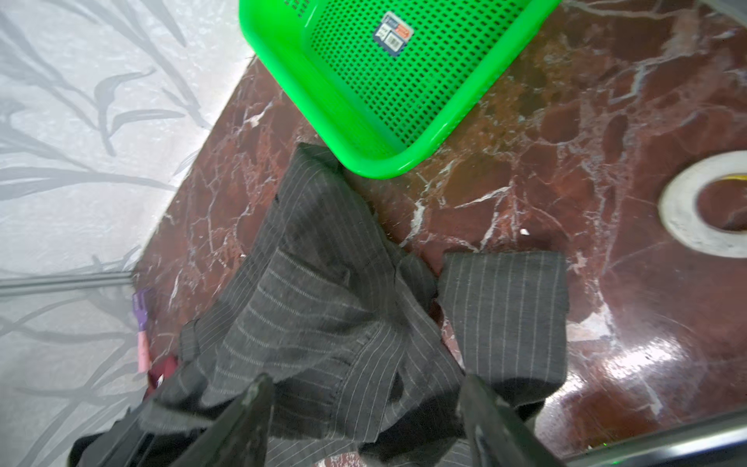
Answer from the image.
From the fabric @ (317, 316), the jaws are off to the right as seen in the photo.
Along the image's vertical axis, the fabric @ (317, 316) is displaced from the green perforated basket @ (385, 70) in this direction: down.
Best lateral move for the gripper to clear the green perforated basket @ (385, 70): left.
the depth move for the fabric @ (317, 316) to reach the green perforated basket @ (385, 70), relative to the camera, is farther
